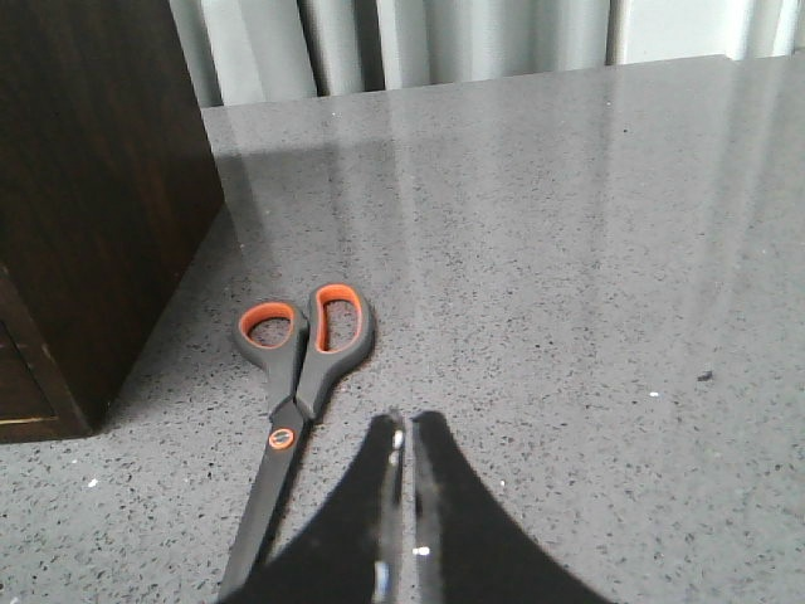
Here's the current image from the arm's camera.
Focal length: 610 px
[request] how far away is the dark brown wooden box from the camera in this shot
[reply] The camera is 319 mm from the dark brown wooden box.
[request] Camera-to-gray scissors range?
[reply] Roughly 306 mm from the viewpoint.
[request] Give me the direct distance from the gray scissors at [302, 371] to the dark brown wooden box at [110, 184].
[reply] About 139 mm apart.
